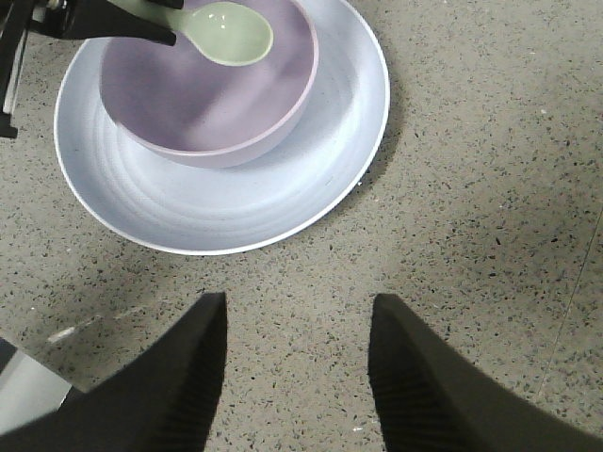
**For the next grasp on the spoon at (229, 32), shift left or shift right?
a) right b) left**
b

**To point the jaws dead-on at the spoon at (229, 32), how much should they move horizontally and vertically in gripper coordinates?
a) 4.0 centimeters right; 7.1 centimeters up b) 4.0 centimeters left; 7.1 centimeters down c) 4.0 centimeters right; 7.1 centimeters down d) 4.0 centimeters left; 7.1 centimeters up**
d

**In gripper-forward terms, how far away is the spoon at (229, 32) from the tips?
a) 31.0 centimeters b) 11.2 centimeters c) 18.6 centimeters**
c

